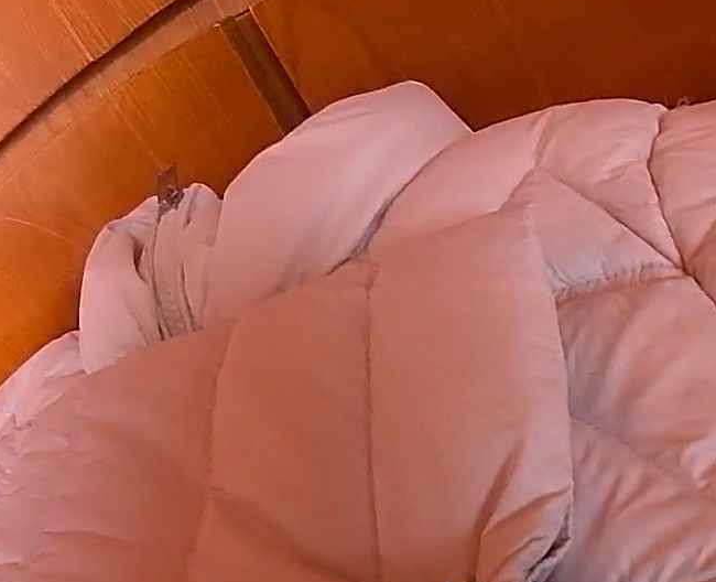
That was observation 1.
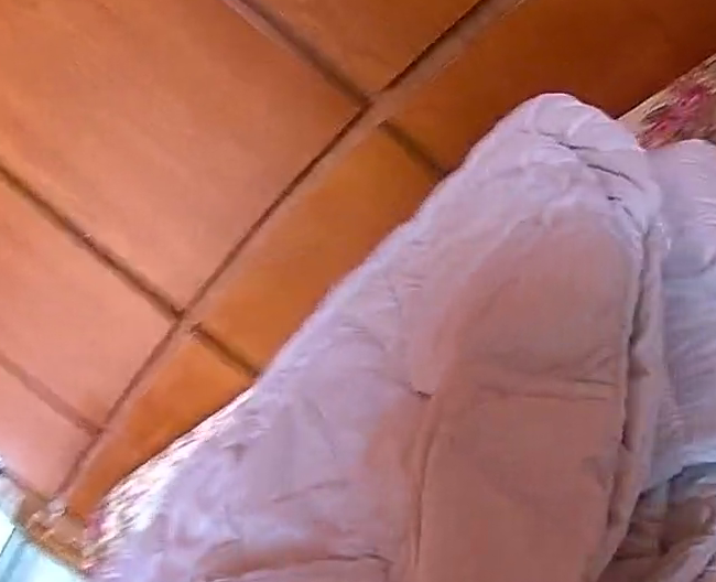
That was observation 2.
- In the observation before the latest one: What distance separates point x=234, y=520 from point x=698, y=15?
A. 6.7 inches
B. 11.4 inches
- B.
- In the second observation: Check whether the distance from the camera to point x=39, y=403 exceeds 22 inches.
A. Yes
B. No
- A.
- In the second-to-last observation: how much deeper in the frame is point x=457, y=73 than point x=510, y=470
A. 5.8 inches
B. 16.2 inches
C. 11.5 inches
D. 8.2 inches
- D.
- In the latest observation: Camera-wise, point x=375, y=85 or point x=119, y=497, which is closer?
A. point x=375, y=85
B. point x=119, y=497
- A.
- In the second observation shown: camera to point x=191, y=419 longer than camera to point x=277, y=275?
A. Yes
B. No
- A.
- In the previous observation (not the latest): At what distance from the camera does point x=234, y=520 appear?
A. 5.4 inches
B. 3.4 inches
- A.
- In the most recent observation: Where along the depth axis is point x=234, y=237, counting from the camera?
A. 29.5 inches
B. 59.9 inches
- A.
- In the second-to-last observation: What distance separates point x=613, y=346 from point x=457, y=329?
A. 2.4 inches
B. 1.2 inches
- B.
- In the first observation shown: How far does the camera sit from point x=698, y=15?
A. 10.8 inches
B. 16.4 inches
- A.
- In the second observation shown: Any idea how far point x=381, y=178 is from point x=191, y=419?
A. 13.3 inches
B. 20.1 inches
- B.
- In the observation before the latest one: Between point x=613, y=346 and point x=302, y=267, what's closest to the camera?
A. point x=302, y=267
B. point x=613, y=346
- B.
